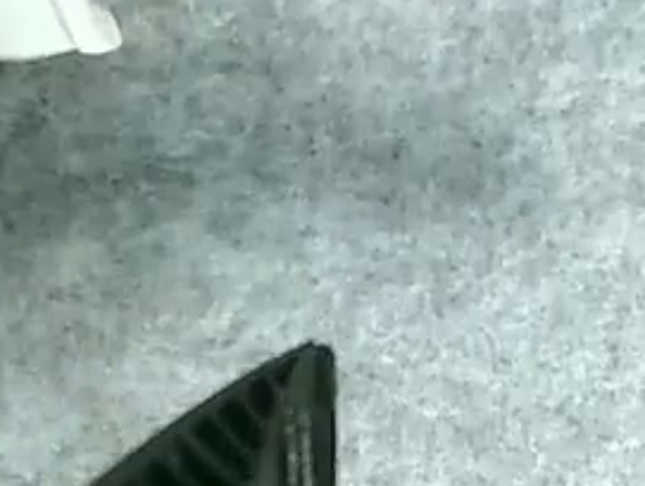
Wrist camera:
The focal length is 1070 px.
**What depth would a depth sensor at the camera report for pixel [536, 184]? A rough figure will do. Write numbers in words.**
Sixteen centimetres.

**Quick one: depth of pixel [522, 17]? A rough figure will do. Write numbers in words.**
Sixteen centimetres.

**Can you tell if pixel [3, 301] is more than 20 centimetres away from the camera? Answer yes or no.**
No.

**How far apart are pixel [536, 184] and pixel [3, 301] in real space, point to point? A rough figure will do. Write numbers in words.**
Eight centimetres.

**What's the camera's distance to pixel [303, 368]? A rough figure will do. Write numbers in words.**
Twelve centimetres.

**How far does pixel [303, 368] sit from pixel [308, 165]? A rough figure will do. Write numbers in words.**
Five centimetres.

